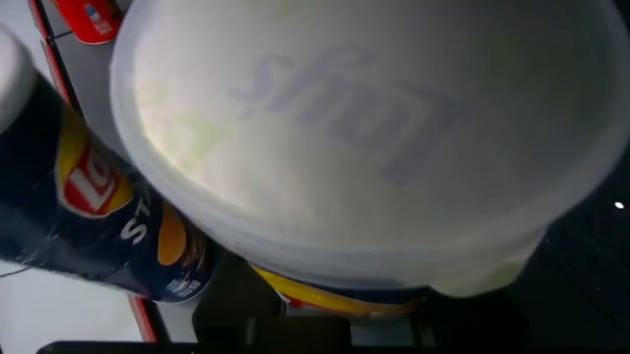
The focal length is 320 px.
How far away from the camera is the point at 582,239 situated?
0.766 feet

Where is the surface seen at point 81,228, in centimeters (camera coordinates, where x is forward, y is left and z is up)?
(13.1, 9.3, -2.1)

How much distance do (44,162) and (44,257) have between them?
0.148 ft

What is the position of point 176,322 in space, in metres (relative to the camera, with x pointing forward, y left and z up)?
(0.249, 0.104, -0.112)

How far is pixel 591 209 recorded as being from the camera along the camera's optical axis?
0.713 feet

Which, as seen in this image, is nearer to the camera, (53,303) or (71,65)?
(53,303)

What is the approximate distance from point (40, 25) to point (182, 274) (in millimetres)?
445

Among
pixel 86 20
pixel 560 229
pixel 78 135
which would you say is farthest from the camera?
pixel 86 20

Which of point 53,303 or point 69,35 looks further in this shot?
point 69,35

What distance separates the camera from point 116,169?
146 mm

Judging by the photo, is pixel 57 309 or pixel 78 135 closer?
pixel 78 135

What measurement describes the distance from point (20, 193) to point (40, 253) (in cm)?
3.4

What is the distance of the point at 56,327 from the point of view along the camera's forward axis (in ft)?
0.90

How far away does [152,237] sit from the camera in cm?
17.6

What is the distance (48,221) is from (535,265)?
32.5 centimetres

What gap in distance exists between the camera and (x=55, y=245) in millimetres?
126

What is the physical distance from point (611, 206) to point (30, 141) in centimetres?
30.1

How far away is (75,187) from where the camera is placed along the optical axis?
0.12 metres

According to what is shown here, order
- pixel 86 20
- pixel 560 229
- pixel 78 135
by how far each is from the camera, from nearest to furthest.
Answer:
pixel 78 135
pixel 560 229
pixel 86 20

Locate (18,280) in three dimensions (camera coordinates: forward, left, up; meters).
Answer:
(0.299, 0.270, -0.096)

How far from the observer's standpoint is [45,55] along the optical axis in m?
0.41

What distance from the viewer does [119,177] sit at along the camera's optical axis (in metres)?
0.15

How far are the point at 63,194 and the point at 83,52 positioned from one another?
38.8 centimetres
